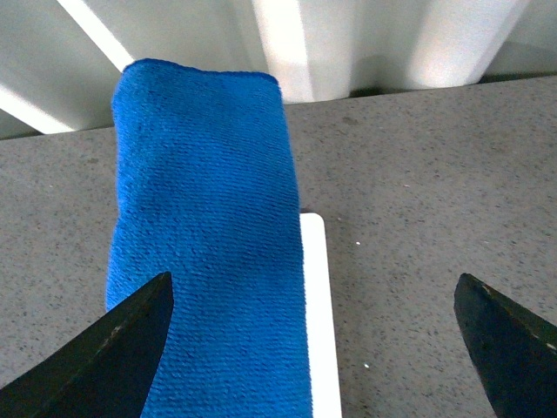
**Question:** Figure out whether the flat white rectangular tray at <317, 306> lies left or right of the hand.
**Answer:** right

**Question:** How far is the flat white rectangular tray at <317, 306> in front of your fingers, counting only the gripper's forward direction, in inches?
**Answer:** 5.4 in

